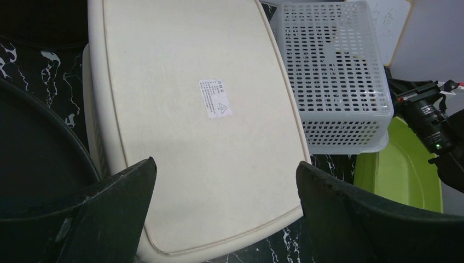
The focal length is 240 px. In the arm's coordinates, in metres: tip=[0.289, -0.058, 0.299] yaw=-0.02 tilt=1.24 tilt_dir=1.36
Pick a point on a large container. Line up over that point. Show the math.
Large container: pixel (324, 33)
Spot straight below the gripper: (179, 180)
Offset right in the picture: about 0.287 m
Offset up in the picture: about 0.314 m
Picture right, in the arm's axes = (cos(yaw), sin(yaw)) = (cos(-0.02), sin(-0.02)) = (1.000, -0.020)
Picture up, in the arm's axes = (-sin(yaw), cos(yaw)) = (0.020, 1.000)
Move = offset right * picture right + offset up * picture up = 0.287 * (1.000, -0.020) + 0.314 * (0.020, 1.000) = (0.293, 0.308) m
Goal = tip + move = (0.289, -0.058) + (0.293, 0.308) = (0.582, 0.250) m
Distance to move = sqrt(0.293^2 + 0.308^2) = 0.425 m
Already lined up (within 0.02 m)? 0.425 >= 0.02, so no
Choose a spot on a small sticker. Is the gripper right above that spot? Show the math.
Small sticker: pixel (215, 98)
Spot straight below the gripper: (179, 180)
Offset right in the picture: about 0.035 m
Offset up in the picture: about 0.095 m
Picture right, in the arm's axes = (cos(yaw), sin(yaw)) = (cos(-0.02), sin(-0.02)) = (1.000, -0.020)
Picture up, in the arm's axes = (-sin(yaw), cos(yaw)) = (0.020, 1.000)
Move = offset right * picture right + offset up * picture up = 0.035 * (1.000, -0.020) + 0.095 * (0.020, 1.000) = (0.037, 0.094) m
Goal = tip + move = (0.289, -0.058) + (0.037, 0.094) = (0.326, 0.036) m
Distance to move = sqrt(0.037^2 + 0.094^2) = 0.101 m
Lined up (within 0.02 m)? 0.101 >= 0.02, so no
